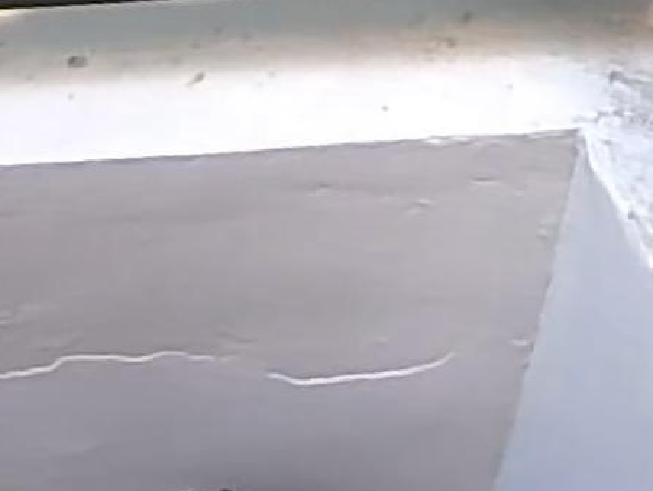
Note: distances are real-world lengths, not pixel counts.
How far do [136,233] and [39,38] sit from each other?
0.11 metres

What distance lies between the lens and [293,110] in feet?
1.72

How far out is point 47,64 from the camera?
1.818ft

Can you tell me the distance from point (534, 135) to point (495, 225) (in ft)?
0.27

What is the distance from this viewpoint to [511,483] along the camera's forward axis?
85.1cm

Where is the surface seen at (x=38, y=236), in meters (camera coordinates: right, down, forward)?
(-0.142, -0.004, 0.570)

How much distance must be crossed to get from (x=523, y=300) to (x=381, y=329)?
0.09 metres

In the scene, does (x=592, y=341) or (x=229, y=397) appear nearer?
(x=592, y=341)

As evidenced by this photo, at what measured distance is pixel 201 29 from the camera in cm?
56.1

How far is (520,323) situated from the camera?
66.7 centimetres

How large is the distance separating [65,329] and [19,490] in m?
0.29

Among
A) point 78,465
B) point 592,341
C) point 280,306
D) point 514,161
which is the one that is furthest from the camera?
point 78,465

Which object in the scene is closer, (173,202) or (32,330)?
(173,202)

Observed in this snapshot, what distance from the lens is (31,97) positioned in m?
0.54

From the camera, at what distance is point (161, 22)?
56.5cm

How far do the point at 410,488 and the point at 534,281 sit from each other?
40.0cm

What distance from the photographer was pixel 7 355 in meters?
0.70

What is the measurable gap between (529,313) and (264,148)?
21.6 cm

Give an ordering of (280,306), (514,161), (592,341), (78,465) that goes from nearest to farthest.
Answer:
(514,161)
(592,341)
(280,306)
(78,465)

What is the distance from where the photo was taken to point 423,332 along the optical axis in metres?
0.69

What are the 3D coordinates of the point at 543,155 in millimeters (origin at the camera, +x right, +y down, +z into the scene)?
(100, -41, 519)

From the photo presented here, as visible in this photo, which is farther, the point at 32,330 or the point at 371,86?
the point at 32,330

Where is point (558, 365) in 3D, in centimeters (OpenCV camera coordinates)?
(13.5, 7.0, 66.1)
